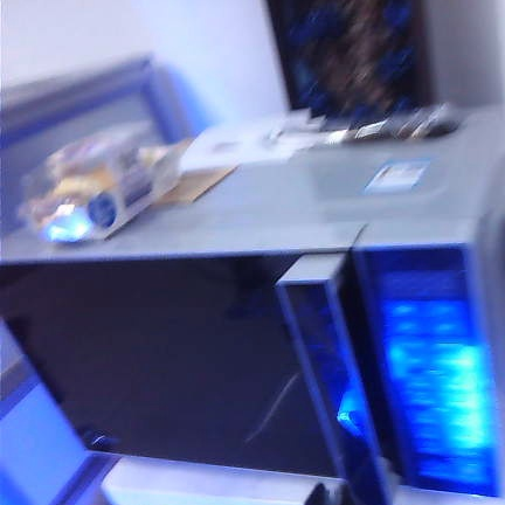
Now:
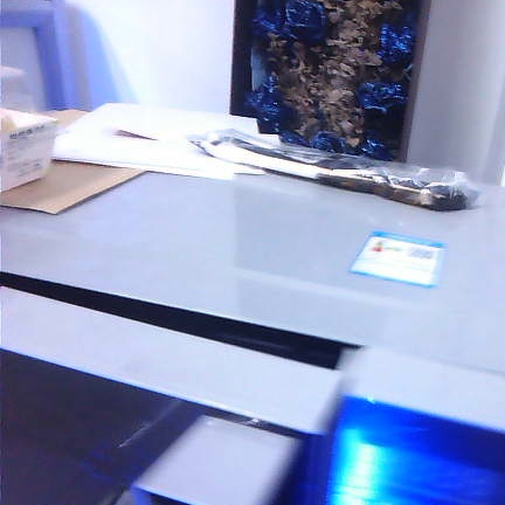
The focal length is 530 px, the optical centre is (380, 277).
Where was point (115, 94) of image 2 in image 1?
[209, 120]
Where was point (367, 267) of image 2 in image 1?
[377, 184]
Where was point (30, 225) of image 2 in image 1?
[182, 209]
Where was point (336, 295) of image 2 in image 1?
[355, 203]
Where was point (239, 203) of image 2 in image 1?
[297, 169]
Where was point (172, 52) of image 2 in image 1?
[240, 74]
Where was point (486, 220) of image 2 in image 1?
[470, 134]
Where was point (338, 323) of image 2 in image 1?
[355, 216]
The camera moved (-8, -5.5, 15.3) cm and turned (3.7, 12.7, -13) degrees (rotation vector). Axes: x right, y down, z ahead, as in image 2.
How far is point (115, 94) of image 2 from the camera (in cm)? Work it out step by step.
Match in image 1: (209, 120)
Lens distortion: small
Corrected for the turn = (209, 120) rotated by (-3.7, -12.7, 13) degrees = (114, 93)
Disparity in x = 114 - 115 = -1 px, too small to triangulate
Depth by eye ≈ 80.6 cm
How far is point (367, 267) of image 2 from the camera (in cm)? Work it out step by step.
Match in image 1: (377, 184)
Lens distortion: small
Corrected for the turn = (377, 184) rotated by (-3.7, -12.7, 13) degrees = (277, 205)
Disparity in x = 277 - 367 = -90 px
Pixels from centre = 277 - 380 = -103 px
Depth = (focal length · move right - pixels from centre · move ahead) / disparity = (530 · (-8) - (-103) · 15.3) / (-90) = (-4240 - (-1575.9)) / (-90) = -2664.1 / (-90) = 29.6 cm
